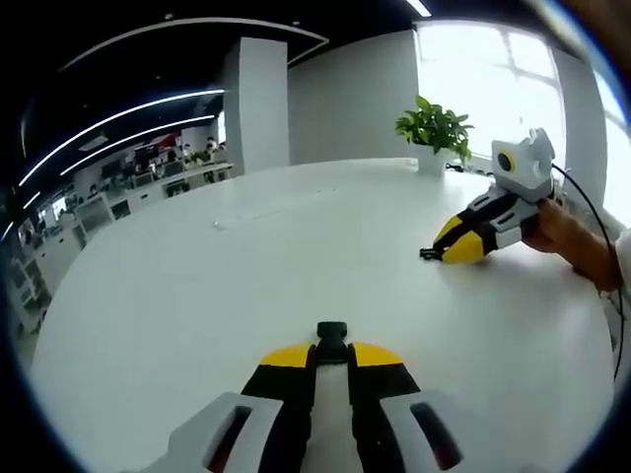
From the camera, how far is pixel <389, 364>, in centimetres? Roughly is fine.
8 cm

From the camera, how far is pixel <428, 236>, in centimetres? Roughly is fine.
27 cm

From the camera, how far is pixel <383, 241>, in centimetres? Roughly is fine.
25 cm

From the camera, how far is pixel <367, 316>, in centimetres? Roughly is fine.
15 cm

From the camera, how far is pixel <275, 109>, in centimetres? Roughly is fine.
225 cm

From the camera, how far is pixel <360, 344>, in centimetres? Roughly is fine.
10 cm

